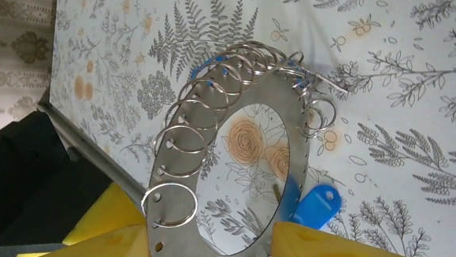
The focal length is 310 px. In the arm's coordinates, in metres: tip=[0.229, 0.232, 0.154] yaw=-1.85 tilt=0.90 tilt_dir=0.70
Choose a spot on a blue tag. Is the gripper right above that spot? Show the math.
Blue tag: pixel (316, 207)
Spot straight below the gripper: (373, 176)
Offset right in the picture ≈ -0.036 m
Offset up in the picture ≈ -0.025 m
Picture right, in the arm's axes = (cos(yaw), sin(yaw)) = (cos(-1.85), sin(-1.85)) = (-0.276, -0.961)
Picture up, in the arm's axes = (-sin(yaw), cos(yaw)) = (0.961, -0.276)
Move = offset right × picture right + offset up × picture up = -0.036 × (-0.276, -0.961) + (-0.025) × (0.961, -0.276) = (-0.014, 0.041) m
New position = tip + move = (0.229, 0.232) + (-0.014, 0.041) = (0.215, 0.273) m
Length of the move = √((-0.014)² + 0.041²) = 0.043 m
Lined up (within 0.02 m)? 0.043 ≥ 0.02, so no
